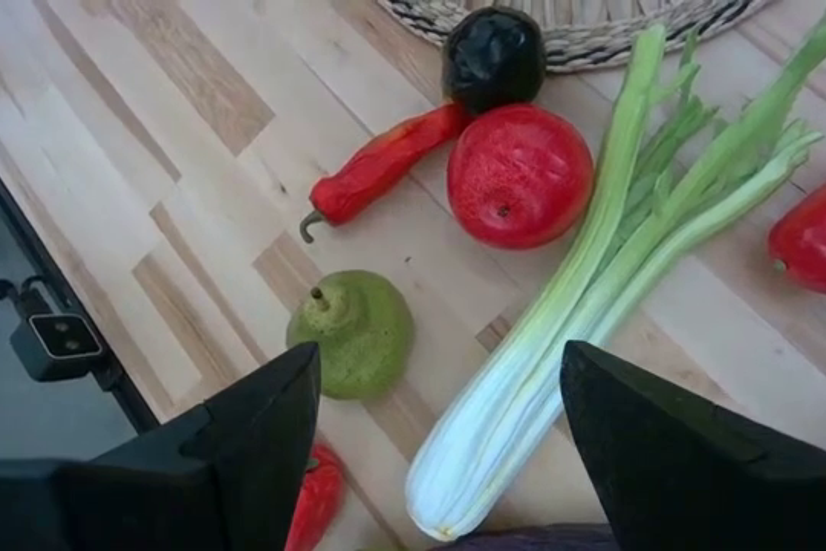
In this image, is the dark aubergine at (x=494, y=43) less than 10 centimetres from the tips of the fingers? no
I'm trying to aim at the red apple — tell me the sideways and up/down shift. Round it. Write numbers in words. right by five centimetres, up by one centimetre
What's the straight-line gap from fingertip to the leek? Round it. Write numbers in words. twenty-one centimetres
Check whether the pear sits less than 9 centimetres away from the jaw tips. no
